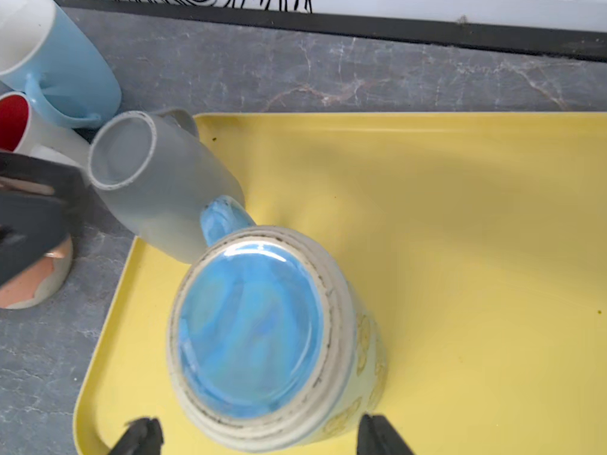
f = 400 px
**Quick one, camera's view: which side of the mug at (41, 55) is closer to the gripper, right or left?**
right

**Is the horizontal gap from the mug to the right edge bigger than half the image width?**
yes

